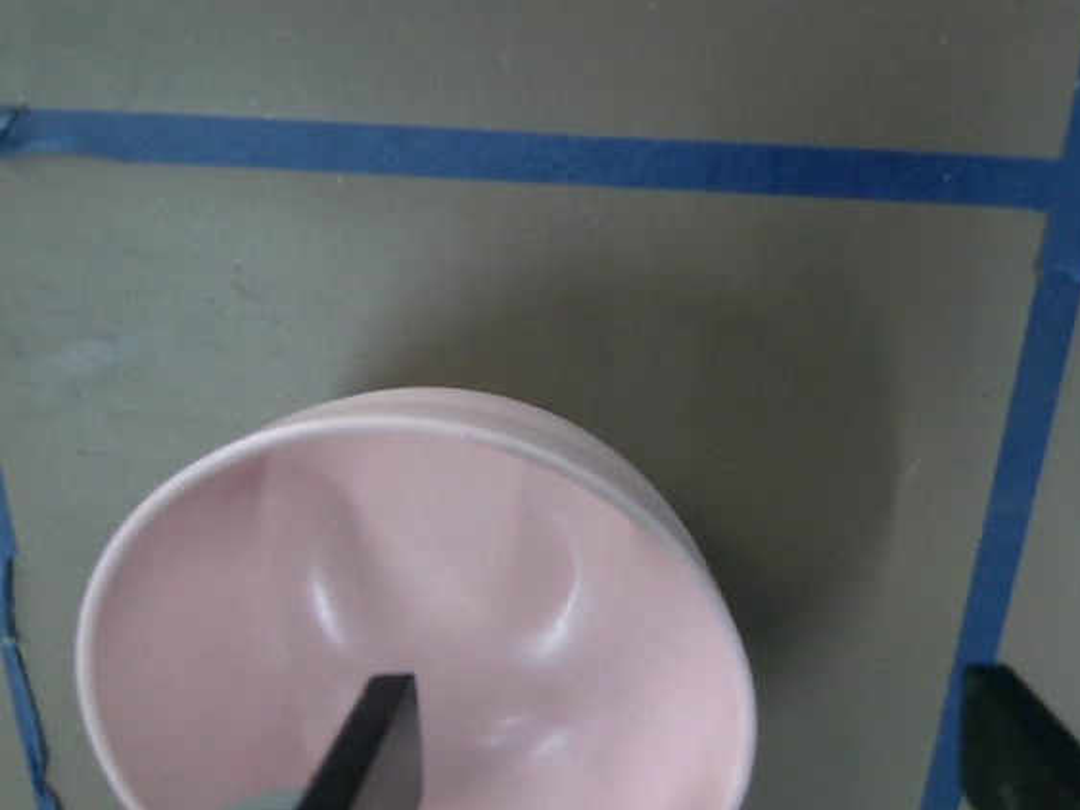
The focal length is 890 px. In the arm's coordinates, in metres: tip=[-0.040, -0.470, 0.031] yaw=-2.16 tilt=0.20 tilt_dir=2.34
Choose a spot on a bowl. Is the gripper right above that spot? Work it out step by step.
Bowl: at (421, 615)
Spot straight below the gripper: (679, 560)
Error right in the image ≈ -0.061 m
Error up in the image ≈ -0.013 m
Image right, in the arm's axes = (cos(yaw), sin(yaw)) = (cos(-2.16), sin(-2.16)) = (-0.556, -0.831)
Image up, in the arm's axes = (-sin(yaw), cos(yaw)) = (0.831, -0.556)
Move = error right * image right + error up * image up = -0.061 * (-0.556, -0.831) + (-0.013) * (0.831, -0.556) = (0.023, 0.058) m
Goal = tip + move = (-0.040, -0.470) + (0.023, 0.058) = (-0.017, -0.412) m
Length of the move = sqrt(0.023^2 + 0.058^2) = 0.062 m
Lined up (within 0.02 m)? 0.062 >= 0.02, so no
